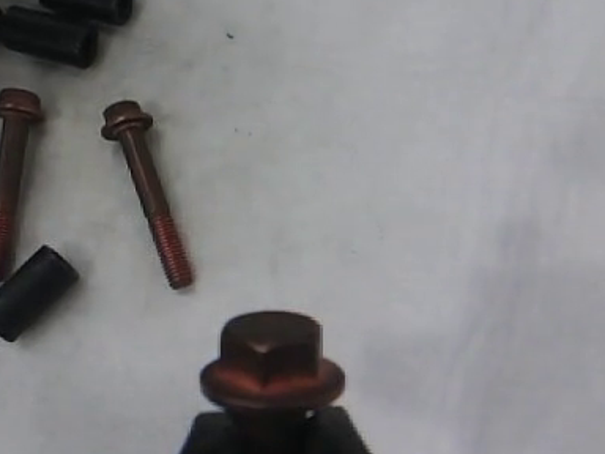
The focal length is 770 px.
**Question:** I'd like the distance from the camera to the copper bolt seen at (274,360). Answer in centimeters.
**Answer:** 9.9 centimeters

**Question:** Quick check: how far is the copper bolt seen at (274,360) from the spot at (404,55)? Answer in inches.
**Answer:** 8.9 inches

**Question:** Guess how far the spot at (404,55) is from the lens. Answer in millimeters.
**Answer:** 304 millimeters

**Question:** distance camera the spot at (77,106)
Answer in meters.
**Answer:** 0.303 meters

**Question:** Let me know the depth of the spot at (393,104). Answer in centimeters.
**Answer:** 30.0 centimeters

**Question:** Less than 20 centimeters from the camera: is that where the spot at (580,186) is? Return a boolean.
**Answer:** false

